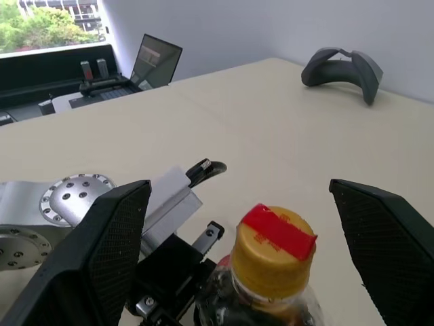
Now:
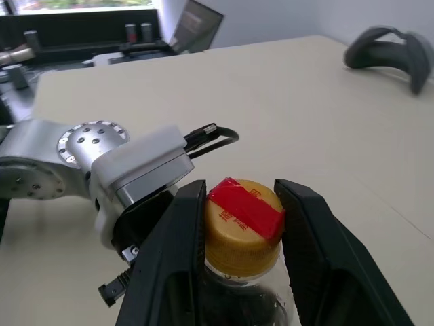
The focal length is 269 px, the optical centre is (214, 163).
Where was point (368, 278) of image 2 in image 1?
on the gripper
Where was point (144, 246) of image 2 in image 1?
on the gripper
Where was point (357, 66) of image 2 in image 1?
[313, 85]
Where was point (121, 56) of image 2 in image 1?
[81, 96]
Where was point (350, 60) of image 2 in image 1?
[307, 80]
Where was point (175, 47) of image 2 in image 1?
[136, 82]
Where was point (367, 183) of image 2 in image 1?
hidden
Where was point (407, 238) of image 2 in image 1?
hidden
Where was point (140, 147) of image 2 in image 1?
moved
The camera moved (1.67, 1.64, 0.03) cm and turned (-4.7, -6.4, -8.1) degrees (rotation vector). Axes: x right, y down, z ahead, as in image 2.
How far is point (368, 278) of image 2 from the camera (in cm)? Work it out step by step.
In image 1: it moves with the camera, so can't triangulate
Depth by eye ≈ 5.9 cm
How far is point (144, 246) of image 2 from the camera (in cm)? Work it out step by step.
In image 1: it moves with the camera, so can't triangulate
Depth by eye ≈ 6.5 cm
